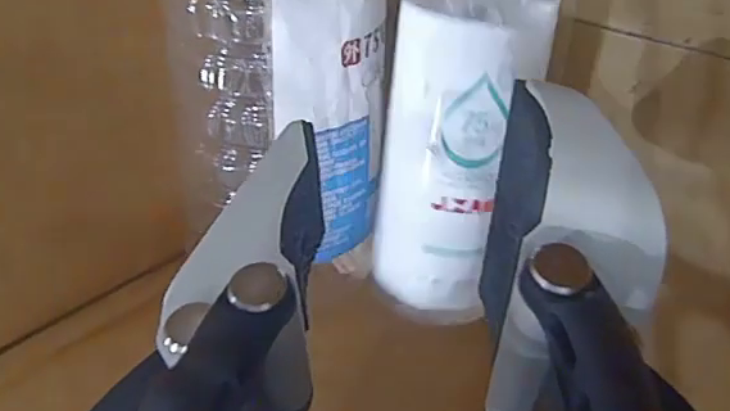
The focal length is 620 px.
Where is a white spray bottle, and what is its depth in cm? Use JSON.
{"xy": [479, 17], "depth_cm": 13.8}
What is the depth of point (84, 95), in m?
0.184
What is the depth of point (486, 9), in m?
0.139
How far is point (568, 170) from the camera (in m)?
0.092
